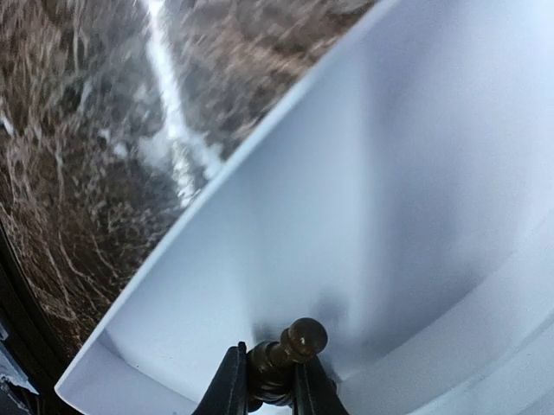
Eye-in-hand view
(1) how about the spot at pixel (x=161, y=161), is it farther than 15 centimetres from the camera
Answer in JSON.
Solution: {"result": false}
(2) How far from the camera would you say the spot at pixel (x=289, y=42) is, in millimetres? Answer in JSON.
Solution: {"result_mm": 70}
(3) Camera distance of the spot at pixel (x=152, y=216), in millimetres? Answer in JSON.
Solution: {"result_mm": 91}
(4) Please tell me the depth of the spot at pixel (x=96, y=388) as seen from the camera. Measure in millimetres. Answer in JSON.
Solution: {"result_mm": 98}
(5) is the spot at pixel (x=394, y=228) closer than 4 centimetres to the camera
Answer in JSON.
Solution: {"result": false}
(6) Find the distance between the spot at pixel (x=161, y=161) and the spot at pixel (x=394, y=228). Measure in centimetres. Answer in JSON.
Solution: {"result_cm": 7.4}
